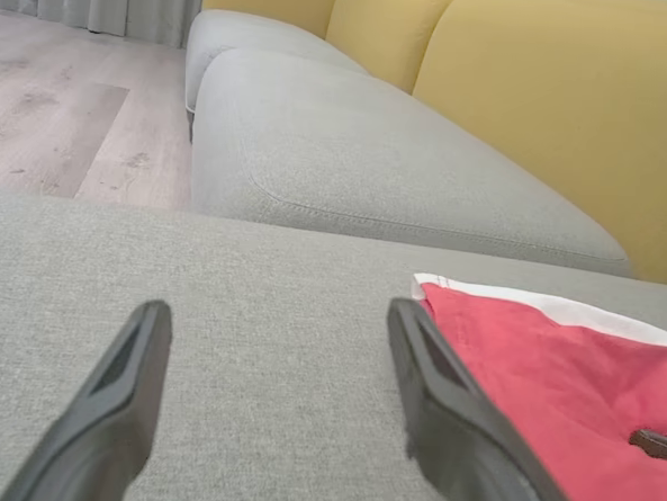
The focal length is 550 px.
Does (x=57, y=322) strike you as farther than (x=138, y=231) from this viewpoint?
No

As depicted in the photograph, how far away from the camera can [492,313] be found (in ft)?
0.914

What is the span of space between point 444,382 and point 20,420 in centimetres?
17.5

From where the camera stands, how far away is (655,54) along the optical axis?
87.7 centimetres

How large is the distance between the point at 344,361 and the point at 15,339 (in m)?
0.154

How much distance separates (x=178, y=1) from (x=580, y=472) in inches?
141.54

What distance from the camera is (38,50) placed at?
2.386m

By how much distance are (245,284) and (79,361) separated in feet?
0.376

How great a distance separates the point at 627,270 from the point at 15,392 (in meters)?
0.775

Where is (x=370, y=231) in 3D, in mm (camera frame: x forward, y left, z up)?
(630, -40, 21)

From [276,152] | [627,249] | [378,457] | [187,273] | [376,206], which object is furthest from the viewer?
[627,249]

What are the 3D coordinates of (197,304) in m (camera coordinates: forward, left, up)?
(0.285, 0.072, -0.029)

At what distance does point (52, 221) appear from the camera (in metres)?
0.340

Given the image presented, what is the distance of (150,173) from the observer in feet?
4.702

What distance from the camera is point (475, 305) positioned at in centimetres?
28.2

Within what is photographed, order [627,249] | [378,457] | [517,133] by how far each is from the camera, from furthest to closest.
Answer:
[517,133] → [627,249] → [378,457]

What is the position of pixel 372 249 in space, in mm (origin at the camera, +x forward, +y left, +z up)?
(446, -30, 0)

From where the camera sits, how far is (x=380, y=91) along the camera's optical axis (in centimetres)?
127.9

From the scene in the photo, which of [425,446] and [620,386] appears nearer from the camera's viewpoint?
[425,446]

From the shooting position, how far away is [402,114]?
1087 mm

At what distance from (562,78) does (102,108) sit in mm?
1454

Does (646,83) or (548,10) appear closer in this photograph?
(646,83)

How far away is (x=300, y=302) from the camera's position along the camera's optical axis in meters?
0.315
